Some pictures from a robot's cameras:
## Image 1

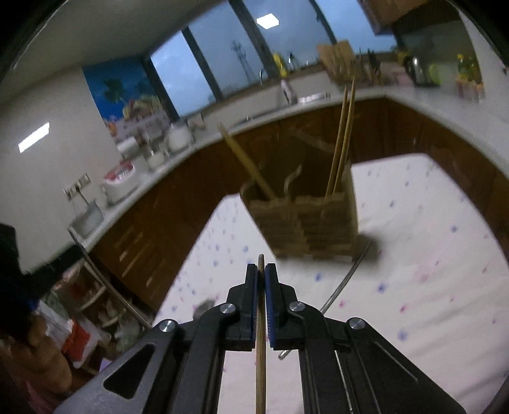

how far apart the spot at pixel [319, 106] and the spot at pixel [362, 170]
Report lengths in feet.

2.7 ft

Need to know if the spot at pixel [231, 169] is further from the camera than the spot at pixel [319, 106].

yep

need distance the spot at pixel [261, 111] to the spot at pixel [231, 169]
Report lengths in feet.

2.2 ft

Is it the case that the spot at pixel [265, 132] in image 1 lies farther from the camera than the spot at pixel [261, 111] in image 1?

nope

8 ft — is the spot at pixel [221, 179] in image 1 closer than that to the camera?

yep

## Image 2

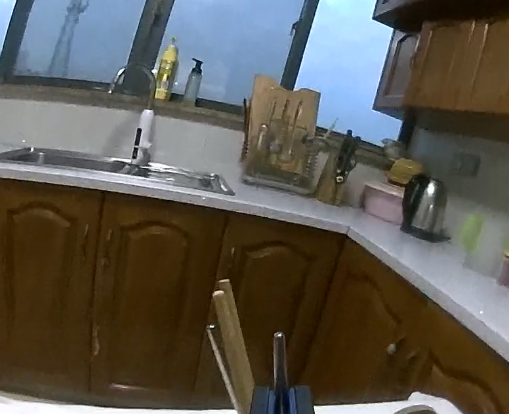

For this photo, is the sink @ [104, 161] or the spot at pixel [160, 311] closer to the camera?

the spot at pixel [160, 311]

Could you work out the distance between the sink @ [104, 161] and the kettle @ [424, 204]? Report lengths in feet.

3.8 ft

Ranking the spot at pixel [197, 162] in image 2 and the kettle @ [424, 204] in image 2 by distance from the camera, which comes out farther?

the spot at pixel [197, 162] in image 2

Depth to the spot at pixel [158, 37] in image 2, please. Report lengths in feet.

5.5 ft

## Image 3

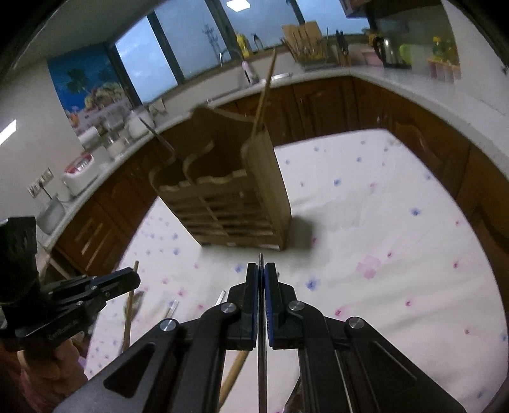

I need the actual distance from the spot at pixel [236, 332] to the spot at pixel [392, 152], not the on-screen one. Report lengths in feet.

1.3 ft

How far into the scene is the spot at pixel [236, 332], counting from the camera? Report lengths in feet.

0.2 ft

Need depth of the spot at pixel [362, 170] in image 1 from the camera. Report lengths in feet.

1.5 ft

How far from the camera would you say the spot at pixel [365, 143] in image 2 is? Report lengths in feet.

6.1 ft

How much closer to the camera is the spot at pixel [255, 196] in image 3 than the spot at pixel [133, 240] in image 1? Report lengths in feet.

2.6 ft

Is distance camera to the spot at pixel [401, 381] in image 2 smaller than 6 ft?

yep

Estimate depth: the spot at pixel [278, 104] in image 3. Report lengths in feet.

3.4 ft

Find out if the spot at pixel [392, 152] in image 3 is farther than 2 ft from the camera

nope

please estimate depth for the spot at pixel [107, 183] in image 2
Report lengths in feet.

3.4 ft

